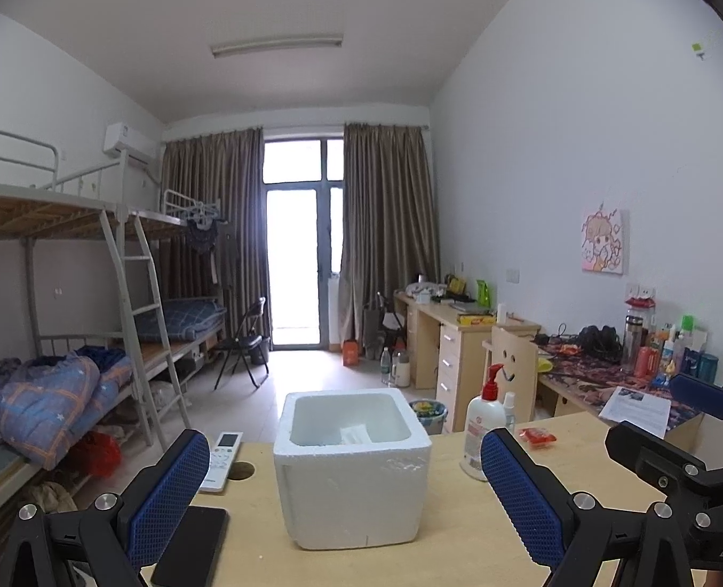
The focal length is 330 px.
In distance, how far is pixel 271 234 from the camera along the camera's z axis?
3.81 metres

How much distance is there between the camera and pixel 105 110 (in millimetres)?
2138

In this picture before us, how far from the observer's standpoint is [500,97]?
206.8 centimetres

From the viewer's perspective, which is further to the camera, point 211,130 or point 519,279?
point 211,130

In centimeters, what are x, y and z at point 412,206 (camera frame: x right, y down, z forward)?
(59.7, -103.6, 375.4)

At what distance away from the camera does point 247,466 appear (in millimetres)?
506

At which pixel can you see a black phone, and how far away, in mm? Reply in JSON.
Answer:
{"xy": [191, 551], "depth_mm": 276}

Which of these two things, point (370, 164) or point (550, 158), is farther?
point (370, 164)

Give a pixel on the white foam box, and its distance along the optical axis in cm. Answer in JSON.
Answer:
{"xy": [352, 466], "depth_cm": 31.2}

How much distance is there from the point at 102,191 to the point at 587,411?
3.74 meters

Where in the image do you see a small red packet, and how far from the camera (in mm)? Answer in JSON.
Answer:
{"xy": [537, 435], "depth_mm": 558}

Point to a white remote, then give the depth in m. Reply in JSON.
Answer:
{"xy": [222, 461], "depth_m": 0.482}

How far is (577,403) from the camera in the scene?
0.77m

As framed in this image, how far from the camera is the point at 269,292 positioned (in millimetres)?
3771

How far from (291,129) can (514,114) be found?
263.6 cm

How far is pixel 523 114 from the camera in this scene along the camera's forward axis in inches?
71.60

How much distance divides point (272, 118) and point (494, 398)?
4.09m

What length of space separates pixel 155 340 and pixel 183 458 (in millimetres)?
3070

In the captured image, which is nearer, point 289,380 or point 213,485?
point 213,485

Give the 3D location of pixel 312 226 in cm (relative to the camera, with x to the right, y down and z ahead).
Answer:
(-57.2, -81.3, 386.9)

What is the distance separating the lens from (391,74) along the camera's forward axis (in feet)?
9.85
